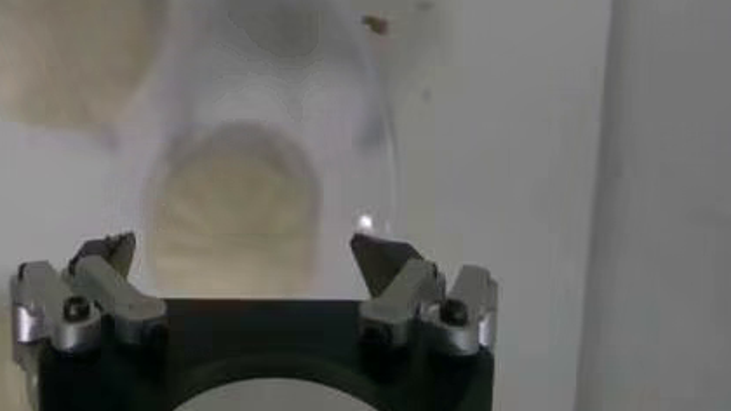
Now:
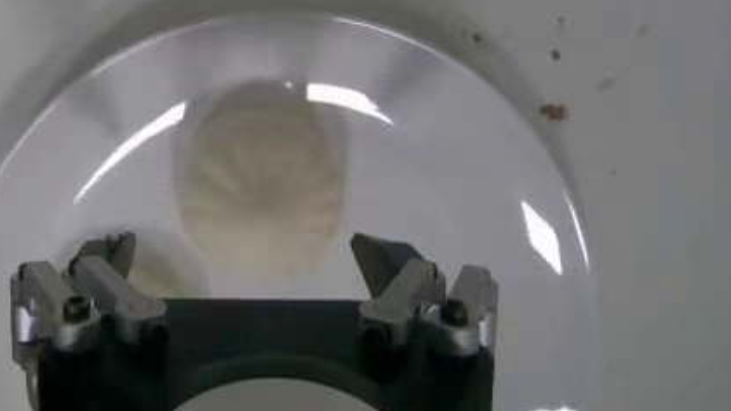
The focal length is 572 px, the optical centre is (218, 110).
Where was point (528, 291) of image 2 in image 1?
[335, 203]
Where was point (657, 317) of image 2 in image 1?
[456, 249]
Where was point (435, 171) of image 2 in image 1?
[253, 61]
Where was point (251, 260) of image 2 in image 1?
[43, 131]
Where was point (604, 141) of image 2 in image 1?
[421, 63]
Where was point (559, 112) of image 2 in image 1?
[381, 26]
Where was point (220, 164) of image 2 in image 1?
[19, 14]
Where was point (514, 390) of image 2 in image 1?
hidden
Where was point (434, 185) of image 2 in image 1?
[250, 76]
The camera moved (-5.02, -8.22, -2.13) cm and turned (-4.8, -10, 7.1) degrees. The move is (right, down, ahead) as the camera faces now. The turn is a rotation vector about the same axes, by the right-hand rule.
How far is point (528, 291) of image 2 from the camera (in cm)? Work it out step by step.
Same point in image 1: (335, 203)
Lens distortion: small
Without the rotation = (335, 203) rotated by (4.8, 10, -7.1) degrees = (451, 136)
Parallax in y = 136 - 291 = -155 px
Pixels from centre = 136 - 110 = 26 px
Depth = (focal length * move down - pixels from centre * move ahead) / parallax = (572 * (-8.22) - 26 * (-2.13)) / (-155) = (-4701.84 - (-55.38)) / (-155) = -4646.46 / (-155) = 30.0 cm
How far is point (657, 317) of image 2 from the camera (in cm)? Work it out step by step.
Same point in image 1: (456, 249)
Lens distortion: small
Without the rotation = (456, 249) rotated by (4.8, 10, -7.1) degrees = (593, 171)
Parallax in y = 171 - 317 = -146 px
Pixels from centre = 171 - 110 = 61 px
Depth = (focal length * move down - pixels from centre * move ahead) / parallax = (572 * (-8.22) - 61 * (-2.13)) / (-146) = (-4701.84 - (-129.93)) / (-146) = -4571.91 / (-146) = 31.3 cm
